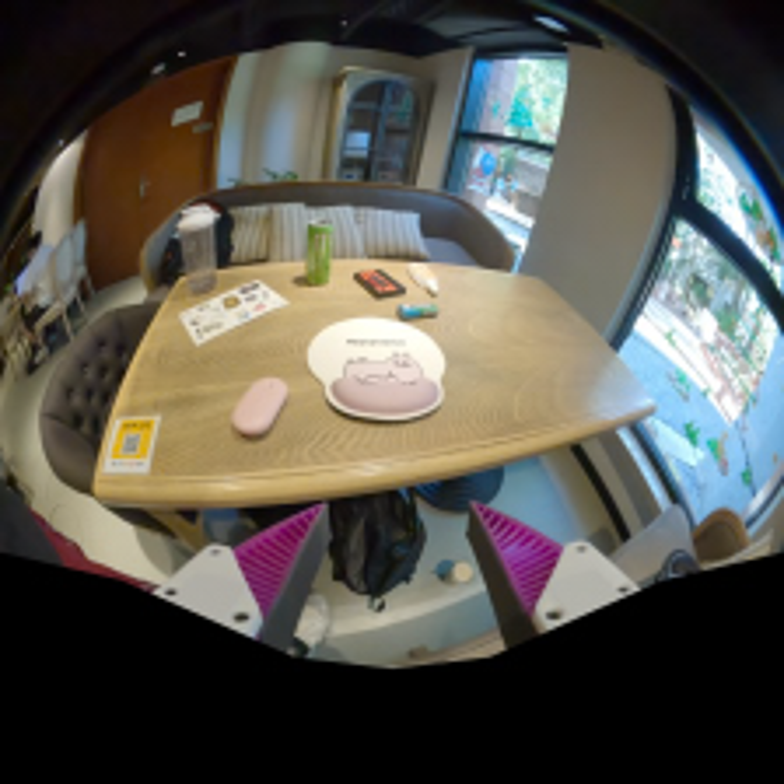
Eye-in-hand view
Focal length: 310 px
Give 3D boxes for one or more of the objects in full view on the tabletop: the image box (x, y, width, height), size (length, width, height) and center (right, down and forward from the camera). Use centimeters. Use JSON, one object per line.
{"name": "mouse pad", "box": [308, 318, 136, 102], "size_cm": [23.0, 21.7, 1.9], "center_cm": [-2.5, -5.3, 49.0]}

